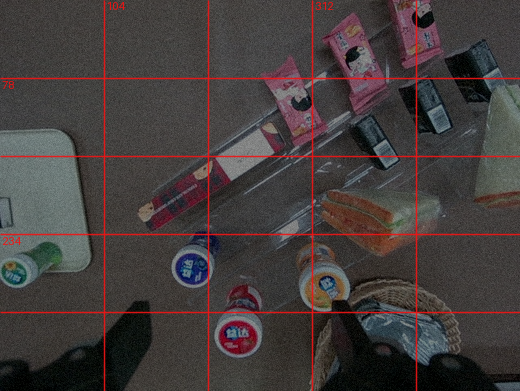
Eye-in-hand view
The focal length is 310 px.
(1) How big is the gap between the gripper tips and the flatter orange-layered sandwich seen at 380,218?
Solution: Roughly 0.198 metres.
